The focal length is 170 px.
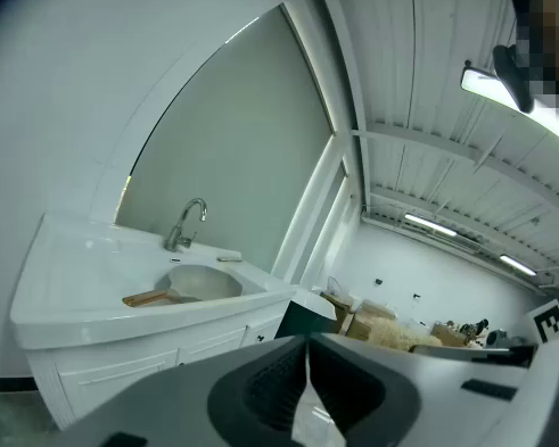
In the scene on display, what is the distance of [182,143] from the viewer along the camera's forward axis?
822 mm

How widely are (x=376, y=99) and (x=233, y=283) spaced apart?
2.368 m

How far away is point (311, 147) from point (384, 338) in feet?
6.493

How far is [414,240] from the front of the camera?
3.674 m

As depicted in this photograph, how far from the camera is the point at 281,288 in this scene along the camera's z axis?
86.7 cm

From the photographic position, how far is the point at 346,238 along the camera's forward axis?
3861 mm

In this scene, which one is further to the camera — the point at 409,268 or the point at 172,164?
the point at 409,268

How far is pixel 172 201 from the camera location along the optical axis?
33.94 inches

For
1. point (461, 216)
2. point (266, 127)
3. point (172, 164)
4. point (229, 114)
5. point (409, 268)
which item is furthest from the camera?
point (409, 268)

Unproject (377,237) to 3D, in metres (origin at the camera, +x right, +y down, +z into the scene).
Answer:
(2.577, 0.312, 4.085)

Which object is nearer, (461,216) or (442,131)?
(442,131)

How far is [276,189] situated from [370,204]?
335.8cm

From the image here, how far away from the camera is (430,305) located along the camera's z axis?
3.039 m

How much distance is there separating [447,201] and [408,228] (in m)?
1.525

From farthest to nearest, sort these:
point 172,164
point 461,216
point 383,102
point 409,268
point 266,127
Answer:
point 409,268
point 461,216
point 383,102
point 266,127
point 172,164

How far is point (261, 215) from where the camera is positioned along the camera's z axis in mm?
1498

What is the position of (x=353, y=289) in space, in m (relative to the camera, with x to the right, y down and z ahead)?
(1.880, 1.682, 3.918)

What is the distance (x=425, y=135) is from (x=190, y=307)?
2.646 metres

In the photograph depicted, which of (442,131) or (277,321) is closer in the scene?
(277,321)

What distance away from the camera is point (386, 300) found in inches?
138.85

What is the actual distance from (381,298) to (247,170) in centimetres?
429.3

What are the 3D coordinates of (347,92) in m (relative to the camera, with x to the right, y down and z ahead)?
(0.735, -1.578, 1.721)

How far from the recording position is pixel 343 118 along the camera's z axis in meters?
1.842
